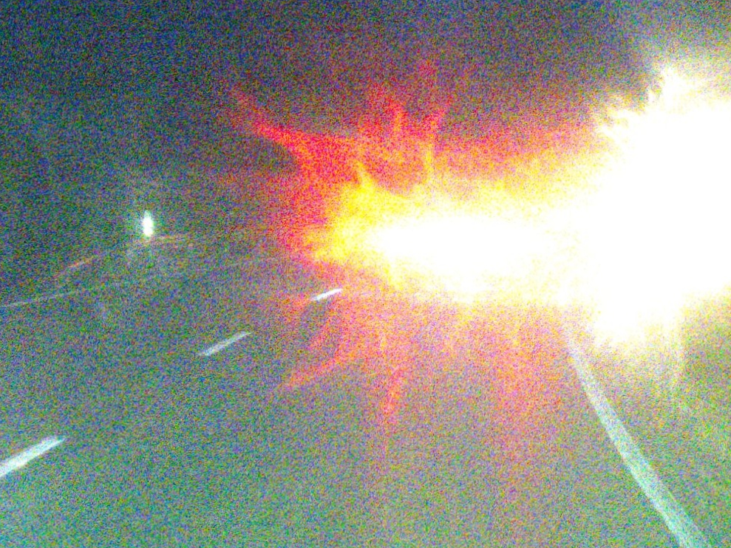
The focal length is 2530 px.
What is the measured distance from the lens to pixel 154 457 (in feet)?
46.3

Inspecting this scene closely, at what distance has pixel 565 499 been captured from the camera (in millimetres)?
12539

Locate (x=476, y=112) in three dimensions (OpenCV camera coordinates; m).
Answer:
(1.24, -1.78, 28.11)

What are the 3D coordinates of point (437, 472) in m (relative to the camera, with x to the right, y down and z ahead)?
(0.39, 1.06, 13.60)

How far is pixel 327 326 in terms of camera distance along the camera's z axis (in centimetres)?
2807

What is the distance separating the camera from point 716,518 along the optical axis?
1156 cm

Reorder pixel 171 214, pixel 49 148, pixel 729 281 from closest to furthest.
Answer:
pixel 729 281, pixel 171 214, pixel 49 148

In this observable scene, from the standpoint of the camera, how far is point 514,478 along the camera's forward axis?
13290 millimetres

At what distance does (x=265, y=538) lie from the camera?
35.0 feet

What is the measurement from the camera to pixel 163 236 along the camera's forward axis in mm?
48411

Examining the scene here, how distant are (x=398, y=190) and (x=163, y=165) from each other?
3141cm

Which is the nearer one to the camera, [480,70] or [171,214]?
[480,70]

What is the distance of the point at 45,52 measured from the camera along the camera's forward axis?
2141 inches

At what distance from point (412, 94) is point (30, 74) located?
1070 inches

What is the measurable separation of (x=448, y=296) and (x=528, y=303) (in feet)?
2.94

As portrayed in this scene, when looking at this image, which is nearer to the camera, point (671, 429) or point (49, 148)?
point (671, 429)

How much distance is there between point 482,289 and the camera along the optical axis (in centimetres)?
2818

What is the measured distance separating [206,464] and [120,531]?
8.76ft

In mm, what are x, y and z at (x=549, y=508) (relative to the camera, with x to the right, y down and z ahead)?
(889, 1126, 12243)

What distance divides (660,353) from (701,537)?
32.8ft

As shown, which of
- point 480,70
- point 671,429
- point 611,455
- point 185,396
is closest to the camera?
point 611,455

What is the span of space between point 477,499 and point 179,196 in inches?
1444

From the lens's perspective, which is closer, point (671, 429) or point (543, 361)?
point (671, 429)
